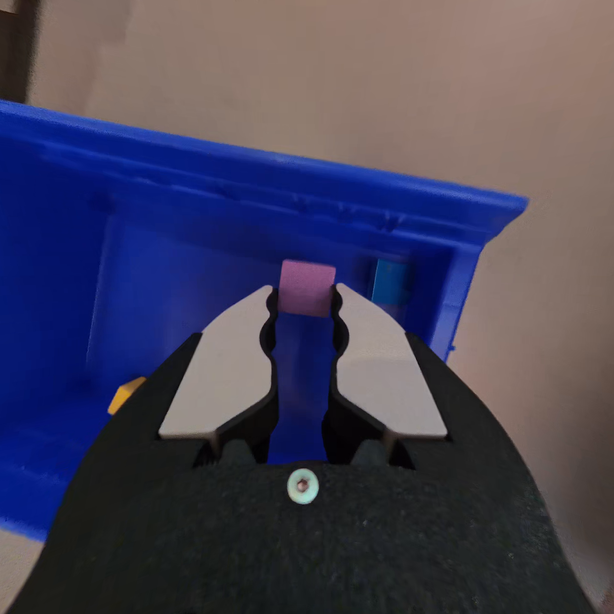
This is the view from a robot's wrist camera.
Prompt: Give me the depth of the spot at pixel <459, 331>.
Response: That's 20.1 cm.

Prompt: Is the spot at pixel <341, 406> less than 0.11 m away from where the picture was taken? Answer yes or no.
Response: Yes.

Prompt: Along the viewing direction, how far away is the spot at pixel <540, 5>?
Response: 17.5 cm or so.

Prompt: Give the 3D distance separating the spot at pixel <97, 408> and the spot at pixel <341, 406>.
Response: My estimate is 24.9 cm.

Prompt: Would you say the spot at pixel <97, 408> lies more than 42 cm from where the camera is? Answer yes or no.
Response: No.

